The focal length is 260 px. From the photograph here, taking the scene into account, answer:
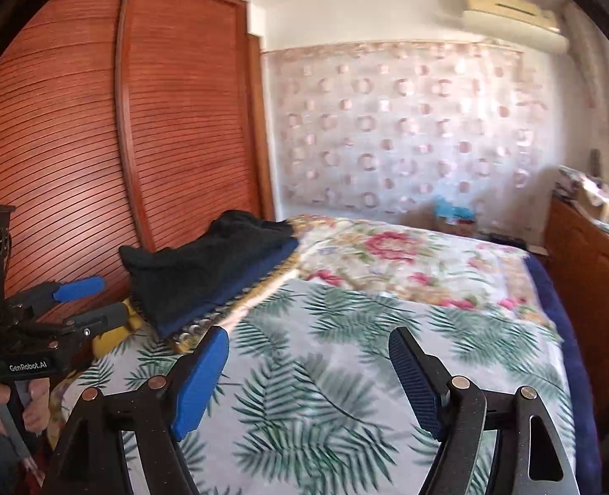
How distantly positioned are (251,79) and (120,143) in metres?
0.791

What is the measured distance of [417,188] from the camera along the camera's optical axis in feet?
6.058

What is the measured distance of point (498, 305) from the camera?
74.1cm

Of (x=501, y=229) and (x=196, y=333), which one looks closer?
(x=196, y=333)

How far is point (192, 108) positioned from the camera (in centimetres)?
90.8

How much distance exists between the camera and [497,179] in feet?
4.908

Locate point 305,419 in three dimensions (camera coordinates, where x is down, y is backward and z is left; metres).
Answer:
(0.194, -0.255, -0.001)

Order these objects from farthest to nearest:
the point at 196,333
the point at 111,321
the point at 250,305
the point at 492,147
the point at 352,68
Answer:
1. the point at 352,68
2. the point at 492,147
3. the point at 250,305
4. the point at 196,333
5. the point at 111,321

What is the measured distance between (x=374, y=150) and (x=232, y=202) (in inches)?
47.73

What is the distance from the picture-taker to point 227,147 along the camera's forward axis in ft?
3.750

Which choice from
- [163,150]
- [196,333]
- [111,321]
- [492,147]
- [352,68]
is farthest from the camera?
[352,68]

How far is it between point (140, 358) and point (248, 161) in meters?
1.137

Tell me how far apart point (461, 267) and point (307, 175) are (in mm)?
1572

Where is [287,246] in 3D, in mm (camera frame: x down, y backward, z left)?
(-1, -492, 32)

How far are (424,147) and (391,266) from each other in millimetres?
1177

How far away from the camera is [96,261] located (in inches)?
25.94

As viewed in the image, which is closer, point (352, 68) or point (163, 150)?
point (163, 150)

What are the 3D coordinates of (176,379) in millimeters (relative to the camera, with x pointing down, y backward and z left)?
(47, -80, 47)

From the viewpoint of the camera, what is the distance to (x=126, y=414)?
0.060m

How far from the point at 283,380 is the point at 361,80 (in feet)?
6.700

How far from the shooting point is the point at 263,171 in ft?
4.587

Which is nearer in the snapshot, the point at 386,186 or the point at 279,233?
the point at 279,233

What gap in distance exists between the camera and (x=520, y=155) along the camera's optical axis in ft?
4.338
